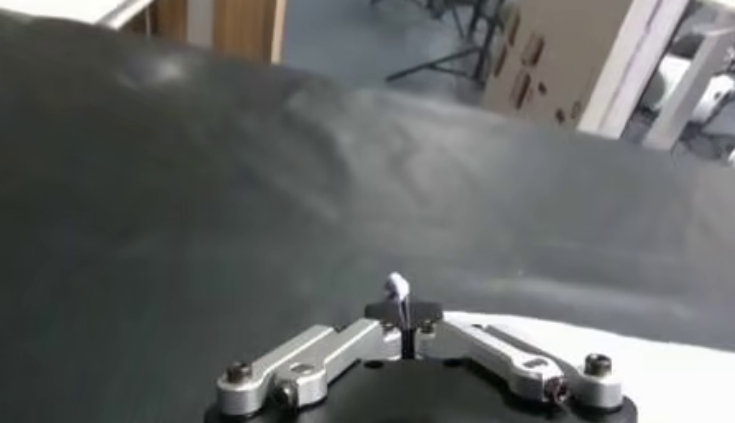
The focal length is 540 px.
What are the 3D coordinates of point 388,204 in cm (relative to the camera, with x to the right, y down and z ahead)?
(1.3, -0.4, 32.2)

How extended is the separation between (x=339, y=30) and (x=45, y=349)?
263.4 cm

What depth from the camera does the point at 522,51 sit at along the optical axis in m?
1.586

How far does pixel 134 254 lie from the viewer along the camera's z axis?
255 millimetres

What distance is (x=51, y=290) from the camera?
232mm

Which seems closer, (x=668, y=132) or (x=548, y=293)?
(x=548, y=293)

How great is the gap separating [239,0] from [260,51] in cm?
9.4

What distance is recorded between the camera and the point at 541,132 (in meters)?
0.435

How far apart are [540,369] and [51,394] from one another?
0.170m

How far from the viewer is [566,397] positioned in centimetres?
15.9

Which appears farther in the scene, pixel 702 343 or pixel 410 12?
pixel 410 12

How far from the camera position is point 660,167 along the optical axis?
432 mm

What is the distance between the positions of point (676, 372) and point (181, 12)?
3.049 ft

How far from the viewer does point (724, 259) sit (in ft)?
1.150

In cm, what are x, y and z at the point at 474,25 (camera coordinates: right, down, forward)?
(61.3, -106.2, 301.6)

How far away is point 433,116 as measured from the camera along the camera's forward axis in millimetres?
419

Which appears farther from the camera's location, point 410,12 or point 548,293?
point 410,12
